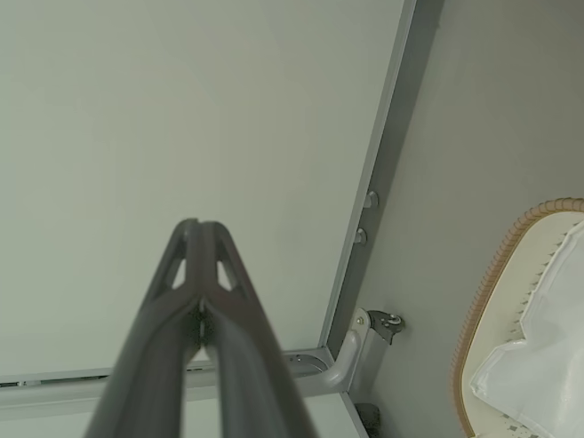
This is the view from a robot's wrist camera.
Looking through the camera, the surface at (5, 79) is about 58cm away.
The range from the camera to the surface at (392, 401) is 94cm.
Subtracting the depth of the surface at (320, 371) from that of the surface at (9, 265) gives -39cm.
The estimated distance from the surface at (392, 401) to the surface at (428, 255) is 33cm.
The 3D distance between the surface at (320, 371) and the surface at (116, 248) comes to 61cm.
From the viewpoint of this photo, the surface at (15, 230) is 68cm away.
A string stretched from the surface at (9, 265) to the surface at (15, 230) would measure 8cm.
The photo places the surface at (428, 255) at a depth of 85cm.
